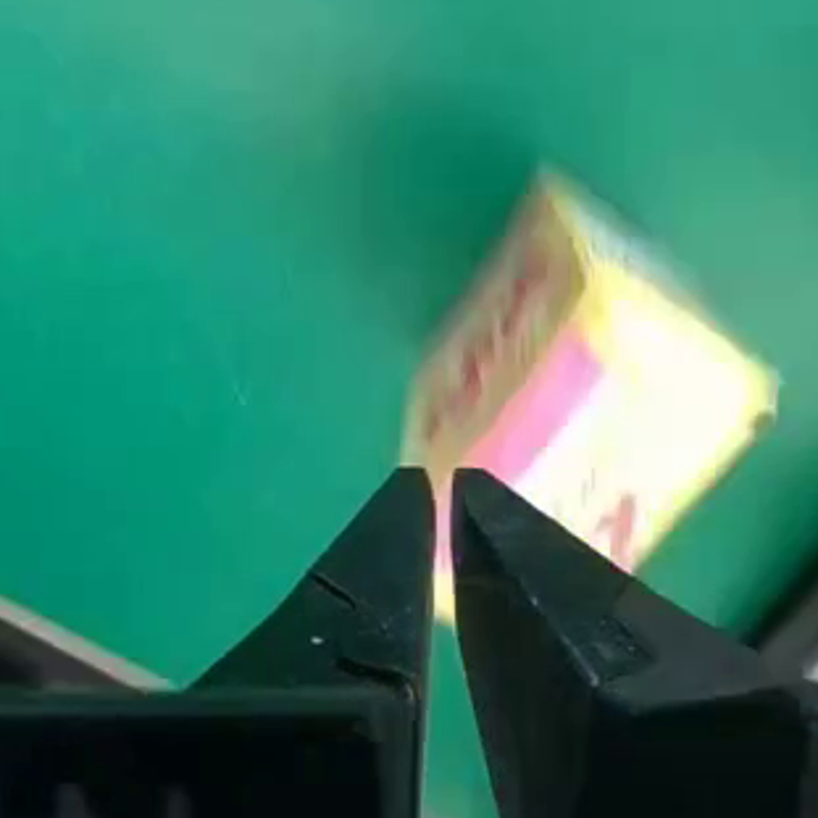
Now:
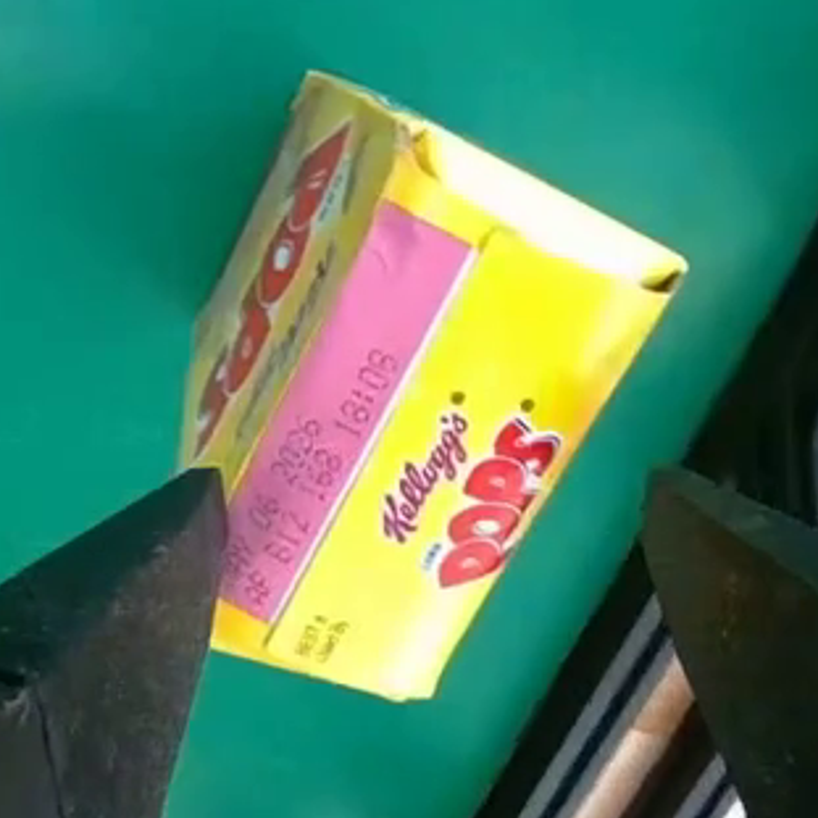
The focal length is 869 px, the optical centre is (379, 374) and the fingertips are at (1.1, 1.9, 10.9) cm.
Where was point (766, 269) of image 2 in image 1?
out of view
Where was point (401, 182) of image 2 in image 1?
[579, 316]
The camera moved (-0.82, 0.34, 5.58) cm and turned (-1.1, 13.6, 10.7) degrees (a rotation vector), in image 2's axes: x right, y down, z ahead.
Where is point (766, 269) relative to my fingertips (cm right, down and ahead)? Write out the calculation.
Same point in image 1: out of view, so can't triangulate
Estimated depth ≈ 23.3 cm
Right of the camera = (x - centre x) * depth / focal length = (766 - 379) * 23.3 / 869 = 10.4 cm
Down from the camera = (y - centre y) * depth / focal length = (269 - 374) * 23.3 / 869 = -2.8 cm
From the fingertips = (right, down, depth) - fingertips = (10.4, -2.8, 23.3) - (1.1, 1.9, 10.9) = (9.3, -4.7, 12.4) cm
Between the fingers? no
